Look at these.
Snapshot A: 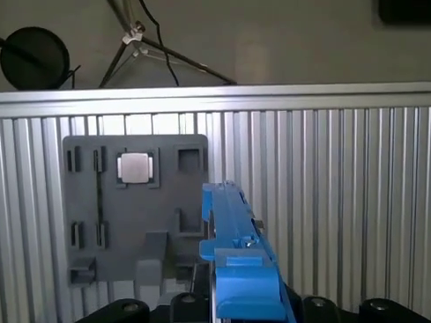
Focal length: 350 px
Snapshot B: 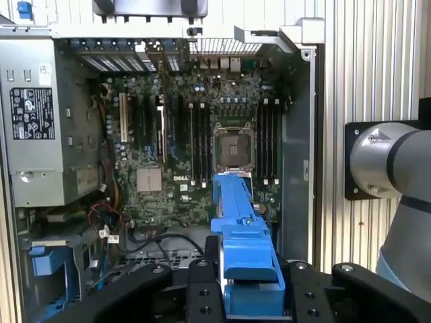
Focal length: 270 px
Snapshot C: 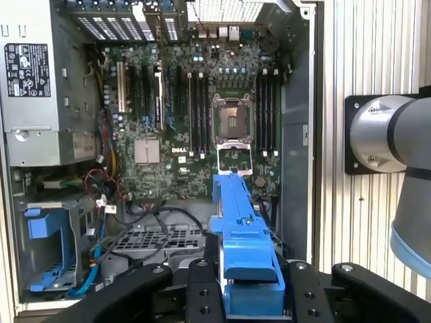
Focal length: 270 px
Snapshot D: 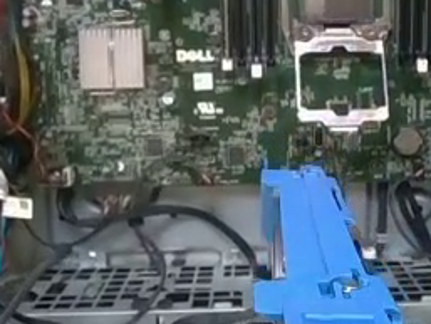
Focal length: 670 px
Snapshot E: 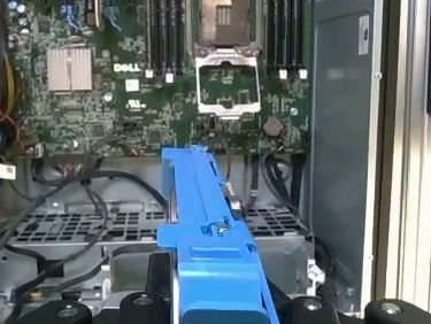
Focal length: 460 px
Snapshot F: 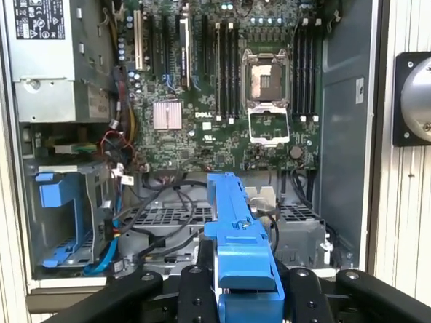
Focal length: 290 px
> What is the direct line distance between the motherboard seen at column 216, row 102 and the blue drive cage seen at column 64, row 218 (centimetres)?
roughly 29.0 centimeters
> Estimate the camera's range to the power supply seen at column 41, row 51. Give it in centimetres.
roughly 30.4 centimeters
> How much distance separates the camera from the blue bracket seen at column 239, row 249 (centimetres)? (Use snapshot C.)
roughly 11.0 centimeters
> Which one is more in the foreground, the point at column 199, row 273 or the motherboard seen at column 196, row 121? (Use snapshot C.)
the point at column 199, row 273
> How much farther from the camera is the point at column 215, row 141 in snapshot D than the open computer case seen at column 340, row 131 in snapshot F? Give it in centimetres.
6.8 centimeters
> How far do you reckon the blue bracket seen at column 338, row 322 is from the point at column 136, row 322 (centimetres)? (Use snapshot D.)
roughly 32.4 centimeters
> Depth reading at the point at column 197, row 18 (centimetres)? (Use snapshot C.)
roughly 41.8 centimeters
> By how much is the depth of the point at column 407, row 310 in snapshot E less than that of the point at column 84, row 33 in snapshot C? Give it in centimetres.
29.4 centimeters
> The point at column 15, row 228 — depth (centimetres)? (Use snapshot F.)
roughly 32.3 centimeters
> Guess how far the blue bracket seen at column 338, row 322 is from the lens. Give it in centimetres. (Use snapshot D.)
roughly 11.7 centimeters
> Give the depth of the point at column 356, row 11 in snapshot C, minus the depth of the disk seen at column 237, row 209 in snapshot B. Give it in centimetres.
34.9 centimeters
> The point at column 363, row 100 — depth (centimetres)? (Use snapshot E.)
roughly 36.6 centimeters
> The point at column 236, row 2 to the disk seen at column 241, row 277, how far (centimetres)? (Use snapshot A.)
roughly 136.0 centimeters
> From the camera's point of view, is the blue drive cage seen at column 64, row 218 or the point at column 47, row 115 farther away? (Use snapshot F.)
the blue drive cage seen at column 64, row 218
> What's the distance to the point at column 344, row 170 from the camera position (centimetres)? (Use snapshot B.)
roughly 55.8 centimeters
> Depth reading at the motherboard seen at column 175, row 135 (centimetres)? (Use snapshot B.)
roughly 49.4 centimeters
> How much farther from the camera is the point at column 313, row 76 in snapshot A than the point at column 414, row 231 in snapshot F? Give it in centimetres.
81.4 centimeters
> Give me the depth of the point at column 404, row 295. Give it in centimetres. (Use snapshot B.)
roughly 9.3 centimeters
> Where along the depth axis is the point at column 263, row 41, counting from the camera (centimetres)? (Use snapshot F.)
roughly 46.0 centimeters
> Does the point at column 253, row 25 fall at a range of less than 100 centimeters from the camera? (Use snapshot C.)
yes
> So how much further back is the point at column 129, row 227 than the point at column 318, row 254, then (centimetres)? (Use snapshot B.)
roughly 12.6 centimeters
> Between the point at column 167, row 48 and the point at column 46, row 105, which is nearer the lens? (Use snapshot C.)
the point at column 46, row 105
